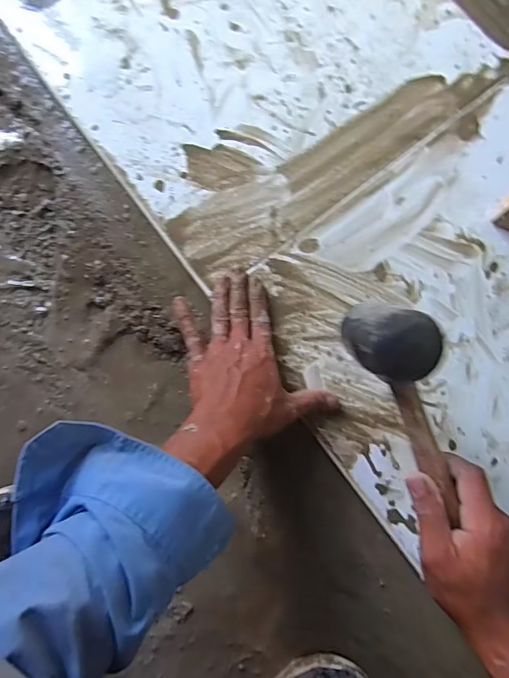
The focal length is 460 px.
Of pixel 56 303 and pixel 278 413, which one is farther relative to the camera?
pixel 56 303

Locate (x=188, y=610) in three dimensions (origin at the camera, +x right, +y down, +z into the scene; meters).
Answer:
(-0.075, 0.298, 0.536)

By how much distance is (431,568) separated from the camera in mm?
402

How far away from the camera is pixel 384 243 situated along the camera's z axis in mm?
537

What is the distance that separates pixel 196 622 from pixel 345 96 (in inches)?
24.82

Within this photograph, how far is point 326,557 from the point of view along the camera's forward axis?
53.5 centimetres

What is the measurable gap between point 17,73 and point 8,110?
4.6 centimetres

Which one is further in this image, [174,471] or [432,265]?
[432,265]

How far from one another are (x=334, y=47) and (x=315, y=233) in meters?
0.24

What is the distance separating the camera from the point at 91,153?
20.58 inches

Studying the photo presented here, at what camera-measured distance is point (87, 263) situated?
0.53m

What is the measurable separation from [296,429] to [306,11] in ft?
1.66

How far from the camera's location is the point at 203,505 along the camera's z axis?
364 millimetres

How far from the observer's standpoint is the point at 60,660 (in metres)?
0.27

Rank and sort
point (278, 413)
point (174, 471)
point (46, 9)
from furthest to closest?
1. point (46, 9)
2. point (278, 413)
3. point (174, 471)

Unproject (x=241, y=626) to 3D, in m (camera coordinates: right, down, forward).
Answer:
(-0.017, 0.316, 0.542)

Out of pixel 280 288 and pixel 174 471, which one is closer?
pixel 174 471

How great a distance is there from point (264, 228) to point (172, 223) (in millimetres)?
108

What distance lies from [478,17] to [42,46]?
549 mm

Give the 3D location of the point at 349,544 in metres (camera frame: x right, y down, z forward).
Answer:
(0.100, 0.218, 0.528)

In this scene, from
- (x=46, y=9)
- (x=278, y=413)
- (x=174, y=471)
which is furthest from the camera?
(x=46, y=9)

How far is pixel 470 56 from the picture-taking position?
1.834ft

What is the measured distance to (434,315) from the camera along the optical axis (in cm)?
53.6
